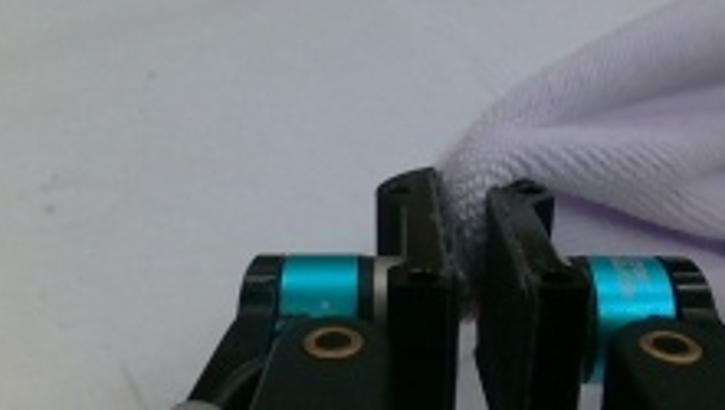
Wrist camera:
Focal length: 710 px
Prompt: Find the depth of the spot at pixel (605, 182). A rough figure will do.
Response: roughly 4 inches

Prompt: Find the depth of the spot at pixel (336, 136). A rough figure will do.
Response: roughly 9 inches

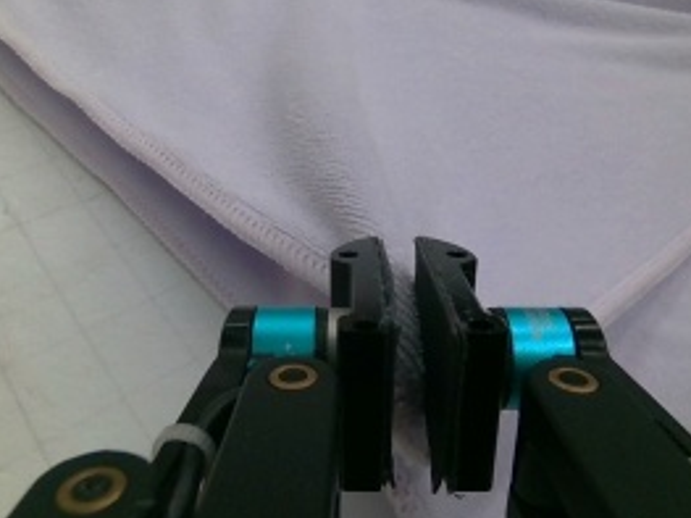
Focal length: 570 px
Prompt: Find the depth of the spot at pixel (466, 159). A rough figure will do.
Response: roughly 8 inches

Prompt: Find the depth of the spot at pixel (589, 156). A rough figure will do.
Response: roughly 9 inches

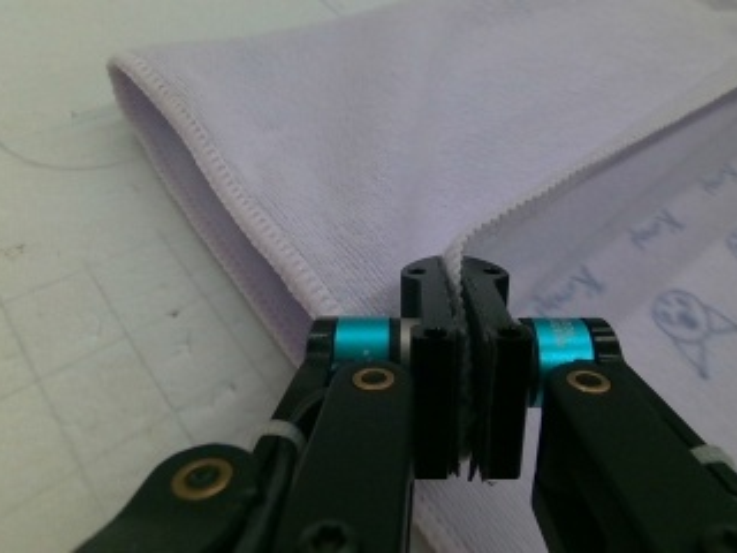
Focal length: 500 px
Prompt: Find the depth of the spot at pixel (431, 408). A rough figure will do.
Response: roughly 3 inches

Prompt: Find the depth of the spot at pixel (482, 93). A rough figure will do.
Response: roughly 8 inches

